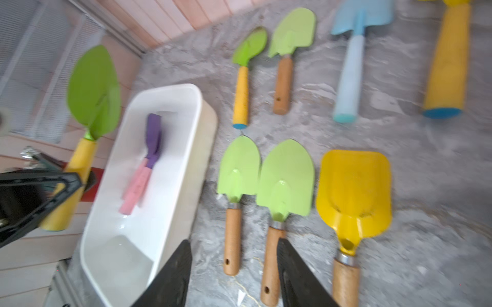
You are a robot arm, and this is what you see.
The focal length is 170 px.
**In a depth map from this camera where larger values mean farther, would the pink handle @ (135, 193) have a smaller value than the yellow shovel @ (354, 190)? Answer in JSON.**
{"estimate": "no"}

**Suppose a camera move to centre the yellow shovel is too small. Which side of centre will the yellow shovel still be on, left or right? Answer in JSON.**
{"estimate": "right"}

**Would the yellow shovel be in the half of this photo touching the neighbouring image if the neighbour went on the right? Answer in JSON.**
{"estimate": "yes"}

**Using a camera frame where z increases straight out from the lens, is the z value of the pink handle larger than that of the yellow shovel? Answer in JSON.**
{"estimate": "yes"}

